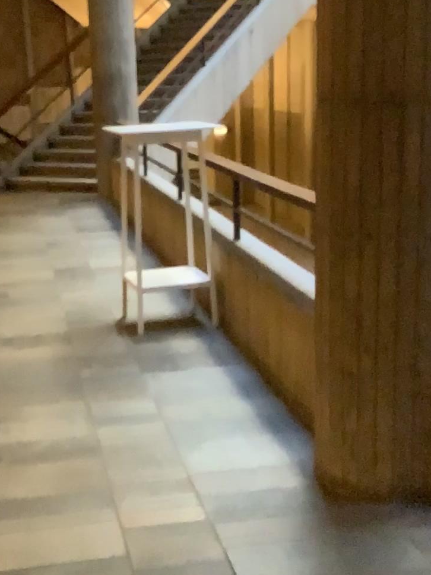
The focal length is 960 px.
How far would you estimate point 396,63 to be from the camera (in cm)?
303

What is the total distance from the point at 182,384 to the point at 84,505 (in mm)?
1356

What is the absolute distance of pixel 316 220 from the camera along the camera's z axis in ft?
11.1

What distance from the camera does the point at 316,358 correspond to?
351 cm

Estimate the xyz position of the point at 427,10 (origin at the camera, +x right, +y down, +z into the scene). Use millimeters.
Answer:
(654, -855, 3016)

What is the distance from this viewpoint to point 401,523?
3.24 m

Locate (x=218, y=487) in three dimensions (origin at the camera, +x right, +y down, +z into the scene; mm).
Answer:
(10, 739, 3534)

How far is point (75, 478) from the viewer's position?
11.9 ft

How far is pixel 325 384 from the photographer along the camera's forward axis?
3453 millimetres

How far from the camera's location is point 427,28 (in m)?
3.03

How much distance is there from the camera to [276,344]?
435 centimetres

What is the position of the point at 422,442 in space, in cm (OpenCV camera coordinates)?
(72, 54, 335)

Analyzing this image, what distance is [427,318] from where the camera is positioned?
3.24m
